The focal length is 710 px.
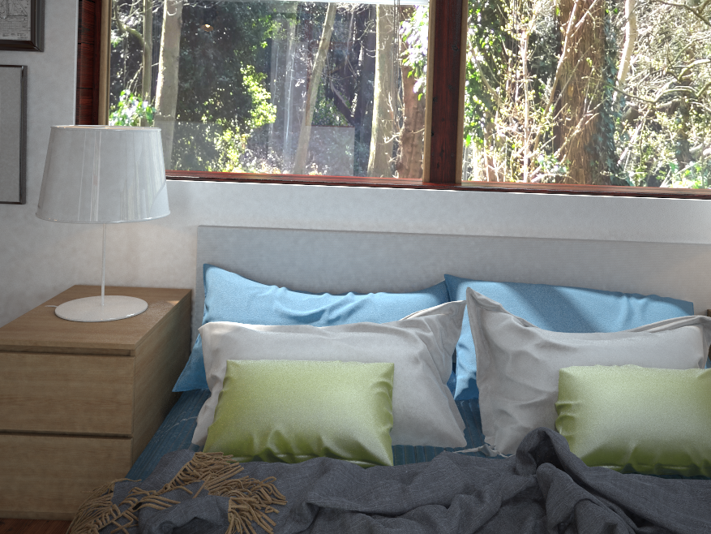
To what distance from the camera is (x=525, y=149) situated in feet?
8.75

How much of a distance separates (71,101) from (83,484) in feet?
4.21

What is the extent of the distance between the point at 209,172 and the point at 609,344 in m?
1.55

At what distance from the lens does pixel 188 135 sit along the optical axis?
2.70 m

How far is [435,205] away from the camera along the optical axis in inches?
102

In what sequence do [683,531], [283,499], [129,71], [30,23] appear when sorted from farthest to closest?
[129,71], [30,23], [283,499], [683,531]

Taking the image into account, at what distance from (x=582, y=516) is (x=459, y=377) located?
3.30 feet

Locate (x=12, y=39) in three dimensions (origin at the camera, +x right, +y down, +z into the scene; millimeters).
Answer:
(-1240, -812, 2475)

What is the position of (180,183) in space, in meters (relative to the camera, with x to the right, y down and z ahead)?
(-0.64, -0.30, 2.60)

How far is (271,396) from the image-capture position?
6.21 ft

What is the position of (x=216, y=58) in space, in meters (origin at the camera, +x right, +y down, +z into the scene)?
(-0.54, -0.79, 2.63)

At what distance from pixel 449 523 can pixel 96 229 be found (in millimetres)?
1768

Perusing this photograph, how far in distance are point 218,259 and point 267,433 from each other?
0.93 meters

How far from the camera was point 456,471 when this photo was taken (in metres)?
1.56

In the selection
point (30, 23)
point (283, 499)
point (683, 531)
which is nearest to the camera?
point (683, 531)

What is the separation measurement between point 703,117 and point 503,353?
131 centimetres

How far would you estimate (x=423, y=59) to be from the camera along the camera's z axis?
2.60 metres

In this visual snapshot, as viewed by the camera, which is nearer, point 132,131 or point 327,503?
point 327,503

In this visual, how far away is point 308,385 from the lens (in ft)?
6.27

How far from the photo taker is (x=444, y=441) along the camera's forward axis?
2000mm

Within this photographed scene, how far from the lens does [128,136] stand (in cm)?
213

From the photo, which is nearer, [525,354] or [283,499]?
[283,499]
